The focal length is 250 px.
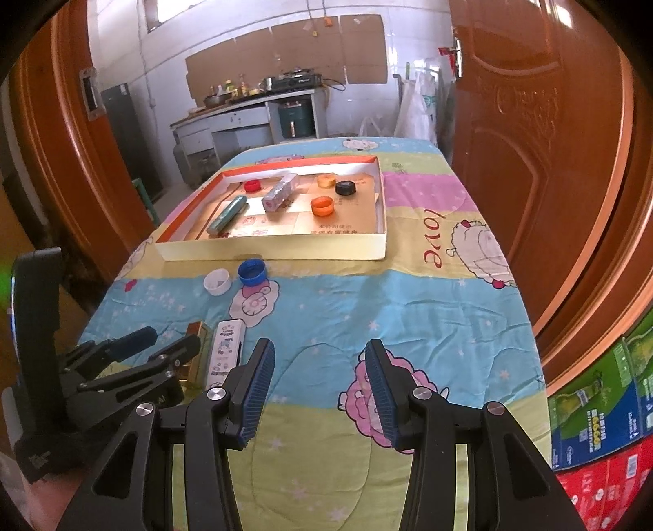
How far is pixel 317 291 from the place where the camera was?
0.776ft

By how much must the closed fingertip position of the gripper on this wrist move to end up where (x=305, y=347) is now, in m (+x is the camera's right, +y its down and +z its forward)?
(-0.014, 0.018, 0.068)

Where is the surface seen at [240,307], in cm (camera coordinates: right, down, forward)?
(-7.9, 2.7, 23.4)

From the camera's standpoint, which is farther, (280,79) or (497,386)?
(280,79)

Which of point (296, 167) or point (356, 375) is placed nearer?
point (356, 375)

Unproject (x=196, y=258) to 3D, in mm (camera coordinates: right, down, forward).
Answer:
(-162, -27, 295)

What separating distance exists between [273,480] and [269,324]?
13.1 cm

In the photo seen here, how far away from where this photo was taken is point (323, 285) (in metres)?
0.240

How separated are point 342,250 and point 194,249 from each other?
181 mm

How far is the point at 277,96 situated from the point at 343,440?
1.788 metres

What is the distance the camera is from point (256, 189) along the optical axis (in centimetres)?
40.9

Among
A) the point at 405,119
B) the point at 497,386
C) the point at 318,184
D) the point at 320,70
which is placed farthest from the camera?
the point at 320,70

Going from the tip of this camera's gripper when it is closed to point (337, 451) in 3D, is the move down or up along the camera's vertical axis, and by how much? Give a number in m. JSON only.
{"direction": "down", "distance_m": 0.077}

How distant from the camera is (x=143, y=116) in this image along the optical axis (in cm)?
181.6

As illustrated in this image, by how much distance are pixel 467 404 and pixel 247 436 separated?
6.13 inches

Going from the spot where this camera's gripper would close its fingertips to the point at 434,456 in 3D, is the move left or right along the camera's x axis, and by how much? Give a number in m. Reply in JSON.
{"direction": "right", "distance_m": 0.028}

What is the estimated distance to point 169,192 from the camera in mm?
2340

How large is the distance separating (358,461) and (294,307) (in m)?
0.142

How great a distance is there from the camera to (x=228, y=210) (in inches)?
13.52

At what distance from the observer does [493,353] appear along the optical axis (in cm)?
16.7

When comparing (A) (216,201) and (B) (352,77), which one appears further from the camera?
(B) (352,77)

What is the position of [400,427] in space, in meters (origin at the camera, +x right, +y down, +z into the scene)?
(0.025, 0.046, 0.066)

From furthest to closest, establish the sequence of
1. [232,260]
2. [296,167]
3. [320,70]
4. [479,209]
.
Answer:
[320,70]
[479,209]
[296,167]
[232,260]

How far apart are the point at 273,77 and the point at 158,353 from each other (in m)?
2.263

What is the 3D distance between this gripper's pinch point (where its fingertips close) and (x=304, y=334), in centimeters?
7.8

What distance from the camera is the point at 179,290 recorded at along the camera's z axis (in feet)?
0.865

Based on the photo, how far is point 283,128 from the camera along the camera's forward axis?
1594mm
